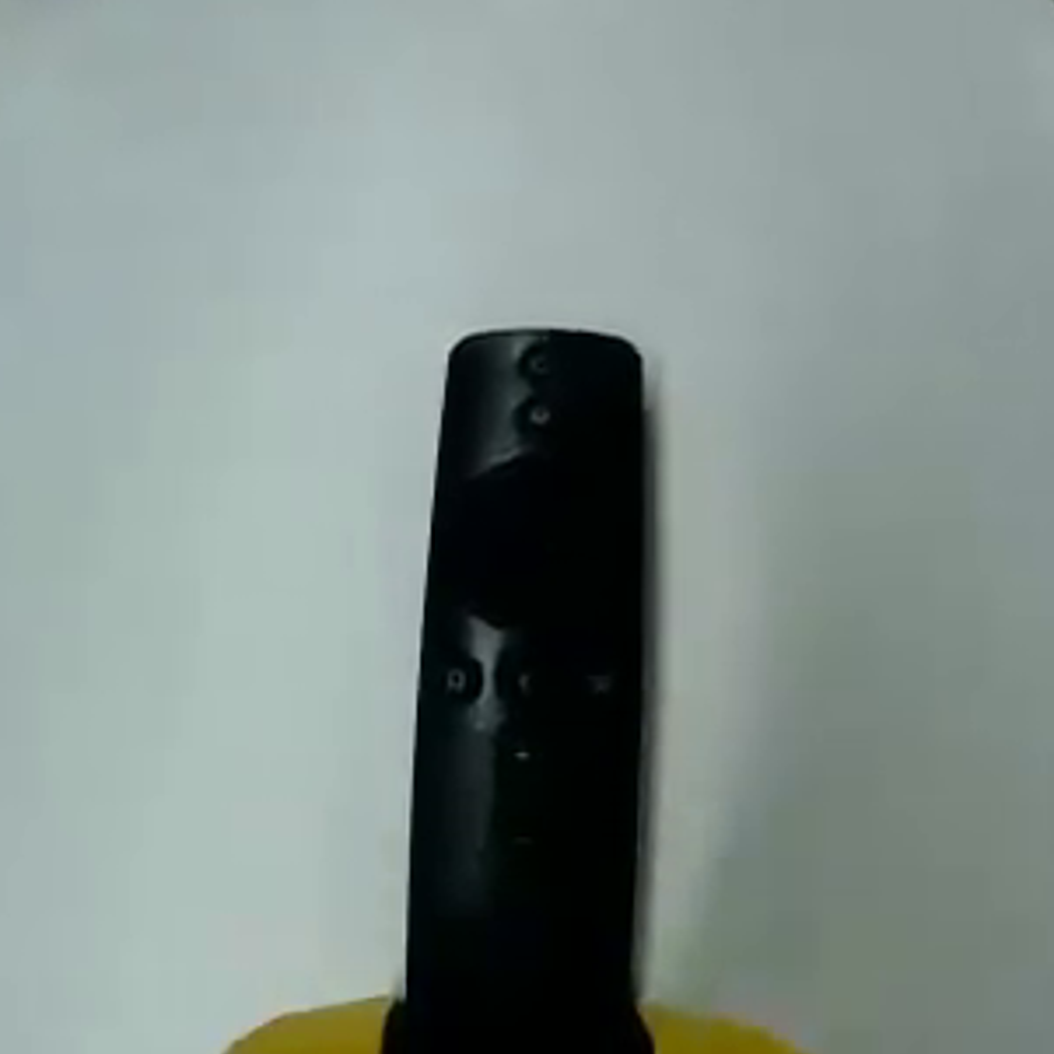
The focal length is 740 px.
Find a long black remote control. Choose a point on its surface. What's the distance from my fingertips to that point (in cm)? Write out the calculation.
Where the fingertips would meet: at (511, 920), depth ≈ 12.4 cm
Long black remote control: at (512, 1024), depth ≈ 10.3 cm
Ahead = object depth - fingertip depth = 10.3 - 12.4 = -2.1 cm
Right of the fingertips ≈ 0.1 cm
Down from the fingertips ≈ 0.9 cm
Straight-line distance = √(ahead² + right² + down²) = √((-2.1)² + 0.1² + 0.9²) = 2.3 cm
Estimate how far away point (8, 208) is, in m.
0.17
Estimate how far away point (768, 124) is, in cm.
15.8
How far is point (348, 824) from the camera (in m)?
0.13
